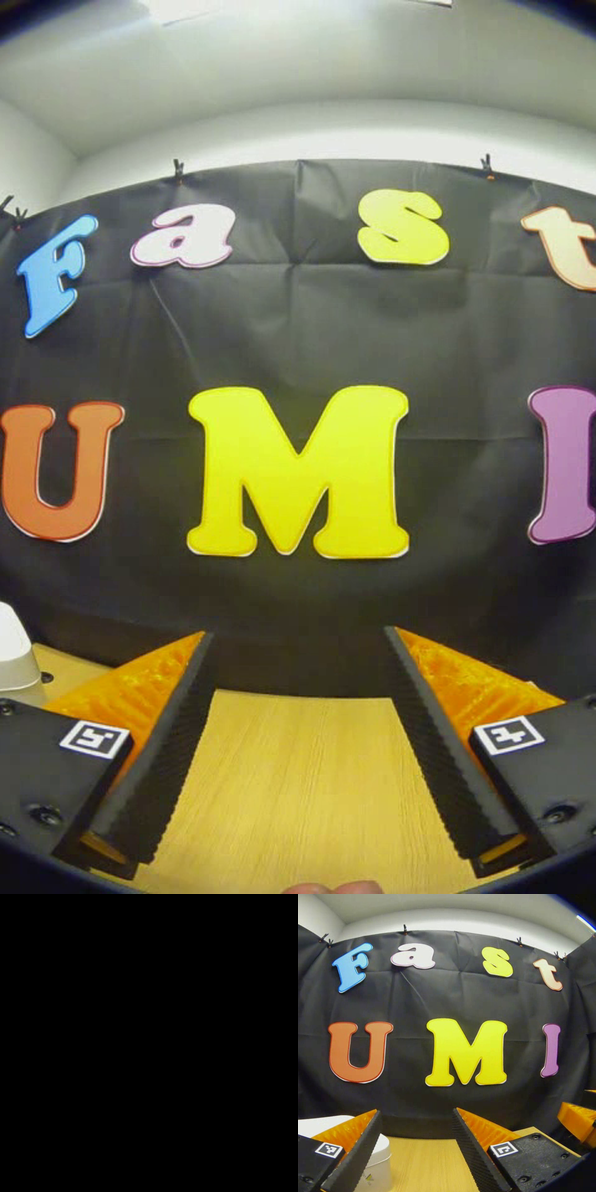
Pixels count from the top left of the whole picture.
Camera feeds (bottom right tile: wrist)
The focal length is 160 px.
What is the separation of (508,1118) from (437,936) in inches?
45.74

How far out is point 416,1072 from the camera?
575 mm

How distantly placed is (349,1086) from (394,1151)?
0.376m

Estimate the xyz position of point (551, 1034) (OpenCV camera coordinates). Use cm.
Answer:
(54.1, -5.2, 65.8)

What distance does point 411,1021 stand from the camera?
0.611 meters

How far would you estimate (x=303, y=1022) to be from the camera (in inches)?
19.55

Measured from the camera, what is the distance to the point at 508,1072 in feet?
2.033

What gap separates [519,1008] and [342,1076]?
2.910ft

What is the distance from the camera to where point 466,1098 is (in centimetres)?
57.8

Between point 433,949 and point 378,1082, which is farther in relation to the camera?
point 433,949

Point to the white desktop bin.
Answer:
(377,1171)

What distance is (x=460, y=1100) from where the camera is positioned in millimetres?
574

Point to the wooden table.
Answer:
(426, 1169)

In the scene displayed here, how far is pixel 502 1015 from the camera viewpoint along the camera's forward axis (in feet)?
2.173

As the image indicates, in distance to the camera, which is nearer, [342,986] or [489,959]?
[342,986]

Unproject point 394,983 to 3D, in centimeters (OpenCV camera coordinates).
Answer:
(-23.1, -32.0, 63.9)

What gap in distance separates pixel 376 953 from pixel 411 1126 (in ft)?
3.334

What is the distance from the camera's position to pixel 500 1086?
0.601m
